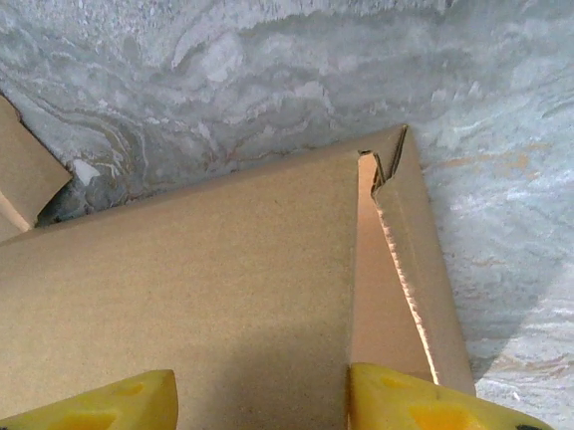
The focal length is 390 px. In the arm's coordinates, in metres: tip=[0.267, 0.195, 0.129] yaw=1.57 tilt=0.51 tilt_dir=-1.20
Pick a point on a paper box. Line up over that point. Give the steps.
Paper box: at (229, 281)
Going straight down, the gripper lands at: (281, 350)
Gap right in the image ≈ -0.027 m
Gap up in the image ≈ -0.002 m
Image right, in the arm's axes = (cos(yaw), sin(yaw)) = (cos(1.57), sin(1.57)) = (0.001, 1.000)
Image up, in the arm's axes = (-sin(yaw), cos(yaw)) = (-1.000, 0.001)
Move = gap right × image right + gap up × image up = -0.027 × (0.001, 1.000) + (-0.002) × (-1.000, 0.001) = (0.002, -0.027) m
New position = tip + move = (0.267, 0.195) + (0.002, -0.027) = (0.269, 0.168) m
Distance to move = √(0.002² + (-0.027)²) = 0.027 m
Lined up before moving (within 0.02 m)? 0.027 ≥ 0.02, so no
